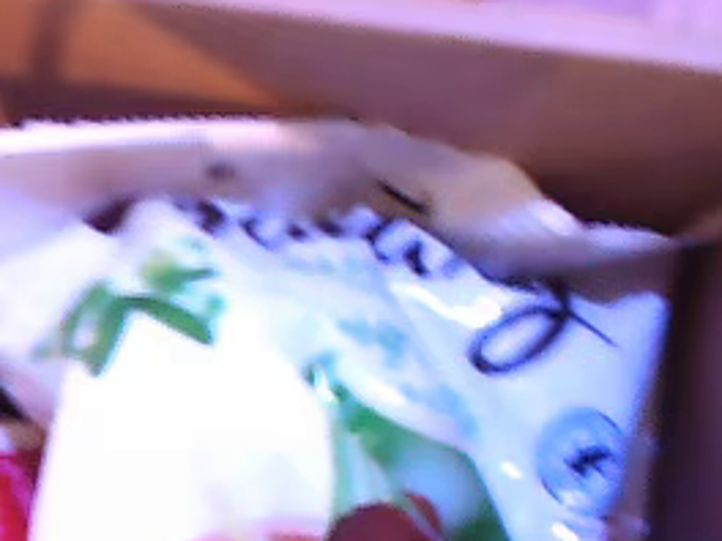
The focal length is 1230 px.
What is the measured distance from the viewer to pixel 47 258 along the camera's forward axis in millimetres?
139

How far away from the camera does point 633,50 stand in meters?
0.14

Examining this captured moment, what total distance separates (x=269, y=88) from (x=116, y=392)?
0.181ft

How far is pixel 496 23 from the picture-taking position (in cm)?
14.3

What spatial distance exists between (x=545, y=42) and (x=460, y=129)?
0.077 feet

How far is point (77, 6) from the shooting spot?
0.476 feet

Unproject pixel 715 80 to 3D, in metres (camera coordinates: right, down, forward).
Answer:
(0.039, -0.021, 0.145)

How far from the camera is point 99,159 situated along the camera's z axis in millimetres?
140

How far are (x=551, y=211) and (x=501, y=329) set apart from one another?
0.02 meters

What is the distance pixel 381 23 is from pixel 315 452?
0.05 m

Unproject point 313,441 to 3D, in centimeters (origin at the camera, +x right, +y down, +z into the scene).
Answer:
(-0.5, 1.7, 12.1)

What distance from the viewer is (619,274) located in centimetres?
17.4

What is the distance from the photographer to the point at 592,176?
0.569 ft

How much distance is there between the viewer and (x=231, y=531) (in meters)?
0.11

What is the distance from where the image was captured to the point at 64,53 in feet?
0.52

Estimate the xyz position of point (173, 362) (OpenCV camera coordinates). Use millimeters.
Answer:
(-18, 9, 121)
